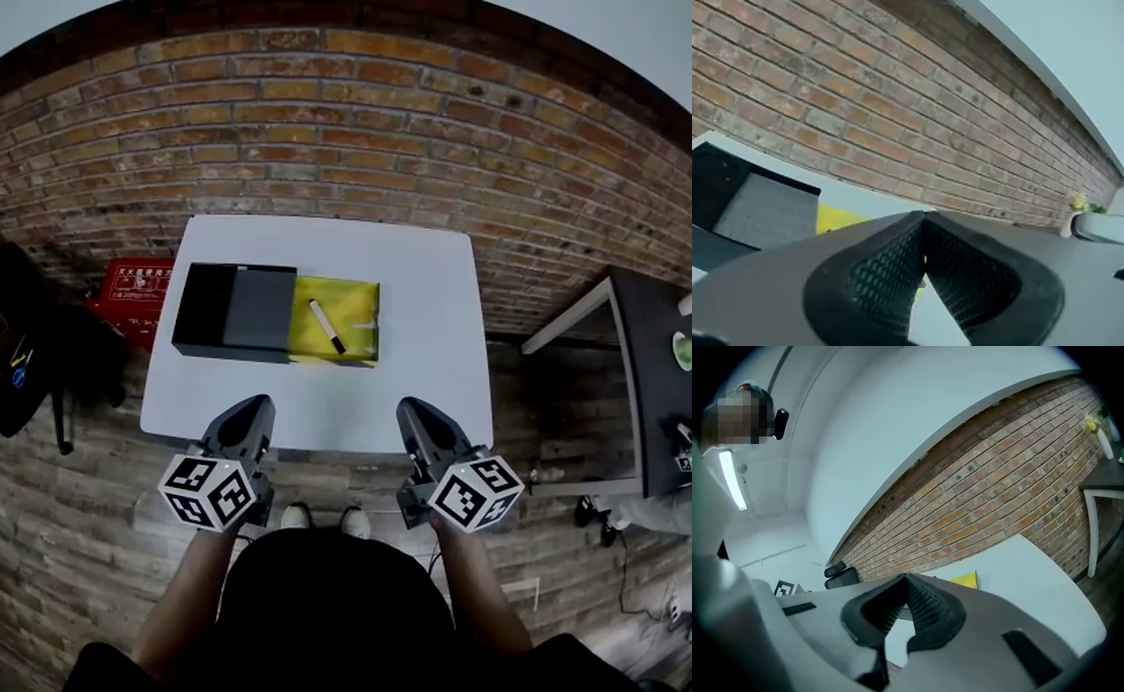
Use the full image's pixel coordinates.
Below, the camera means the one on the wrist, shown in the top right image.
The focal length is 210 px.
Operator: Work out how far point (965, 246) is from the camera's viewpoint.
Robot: 8.8 cm
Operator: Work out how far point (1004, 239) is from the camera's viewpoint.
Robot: 8.4 cm
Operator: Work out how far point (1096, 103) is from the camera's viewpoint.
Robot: 83.0 cm
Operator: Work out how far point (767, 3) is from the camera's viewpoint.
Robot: 38.3 cm
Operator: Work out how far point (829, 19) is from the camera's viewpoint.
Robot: 45.5 cm
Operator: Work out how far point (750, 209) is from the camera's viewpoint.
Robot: 30.4 cm
